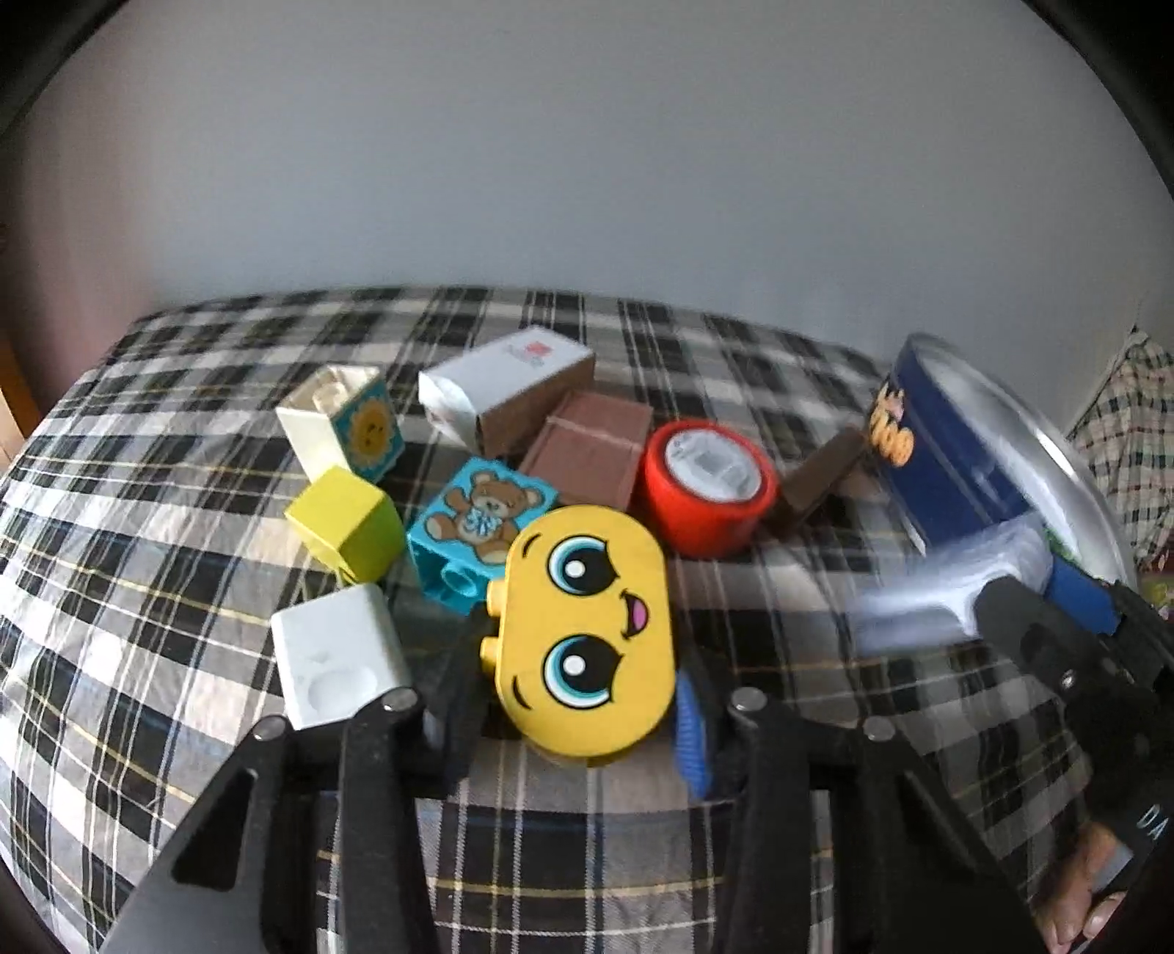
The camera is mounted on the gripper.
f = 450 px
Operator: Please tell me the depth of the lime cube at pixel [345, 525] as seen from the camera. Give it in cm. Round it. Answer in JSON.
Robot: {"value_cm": 12}
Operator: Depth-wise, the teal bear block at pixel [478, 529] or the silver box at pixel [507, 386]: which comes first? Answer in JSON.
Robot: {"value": "teal bear block"}
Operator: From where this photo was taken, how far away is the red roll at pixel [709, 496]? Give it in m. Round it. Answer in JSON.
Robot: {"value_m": 0.16}
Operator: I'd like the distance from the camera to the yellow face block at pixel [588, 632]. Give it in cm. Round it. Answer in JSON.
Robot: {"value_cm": 10}
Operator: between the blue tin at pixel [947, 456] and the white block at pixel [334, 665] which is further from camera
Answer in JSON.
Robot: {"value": "blue tin"}
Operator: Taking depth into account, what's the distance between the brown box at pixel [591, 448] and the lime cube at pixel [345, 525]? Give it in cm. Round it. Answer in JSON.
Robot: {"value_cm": 10}
